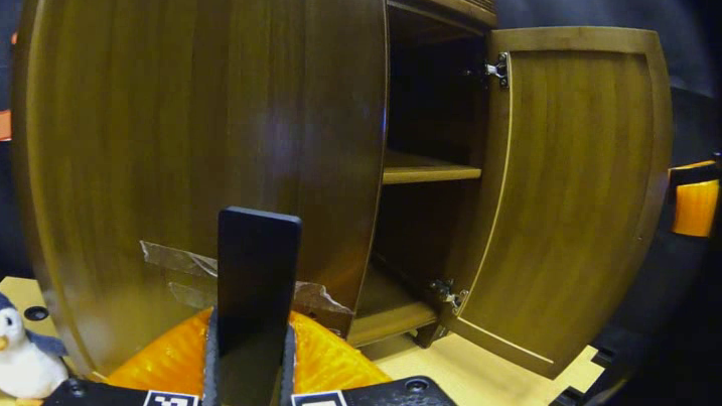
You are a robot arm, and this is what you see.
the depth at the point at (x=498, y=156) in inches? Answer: Depth: 16 in.
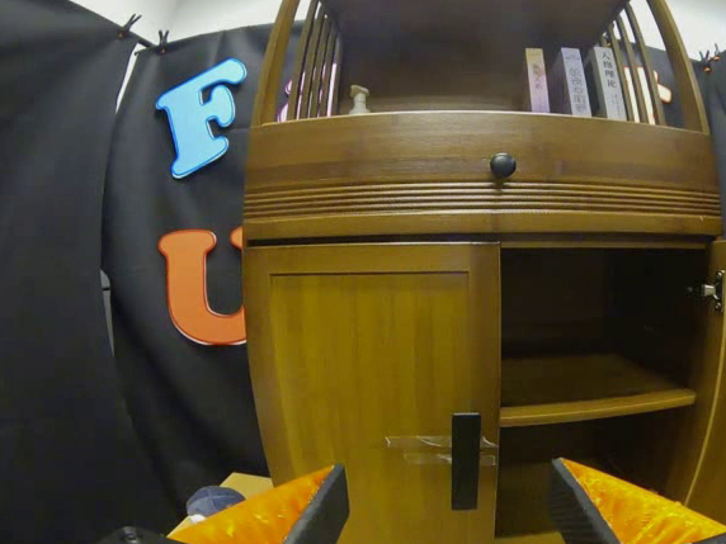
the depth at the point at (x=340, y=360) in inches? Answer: Depth: 16 in.
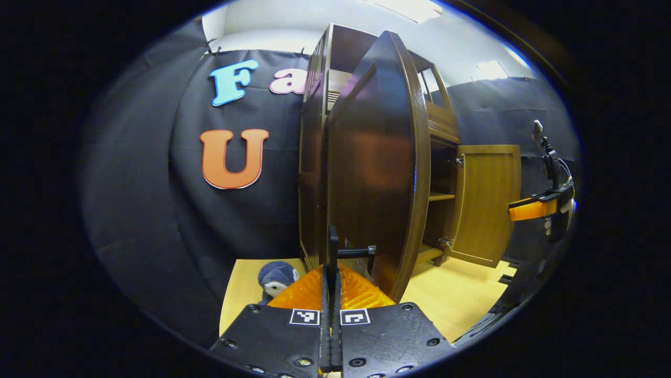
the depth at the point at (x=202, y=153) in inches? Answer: Depth: 22 in.
